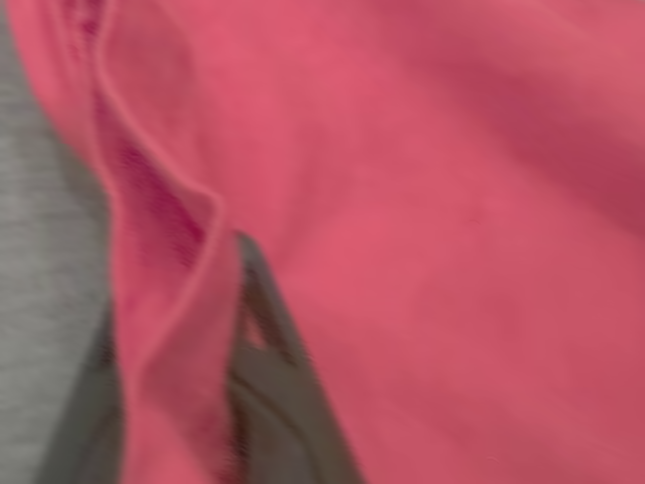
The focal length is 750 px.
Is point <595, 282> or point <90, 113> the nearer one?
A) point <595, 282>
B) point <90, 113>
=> B)
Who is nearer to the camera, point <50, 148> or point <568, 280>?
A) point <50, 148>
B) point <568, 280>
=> A)
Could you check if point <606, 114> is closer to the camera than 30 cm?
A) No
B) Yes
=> B)
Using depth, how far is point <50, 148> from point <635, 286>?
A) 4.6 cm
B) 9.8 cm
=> B)
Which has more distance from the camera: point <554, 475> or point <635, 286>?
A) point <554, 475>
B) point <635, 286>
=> B)
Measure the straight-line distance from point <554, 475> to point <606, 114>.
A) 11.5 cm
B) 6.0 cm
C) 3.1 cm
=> B)
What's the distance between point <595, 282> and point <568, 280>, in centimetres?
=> 0.6 cm
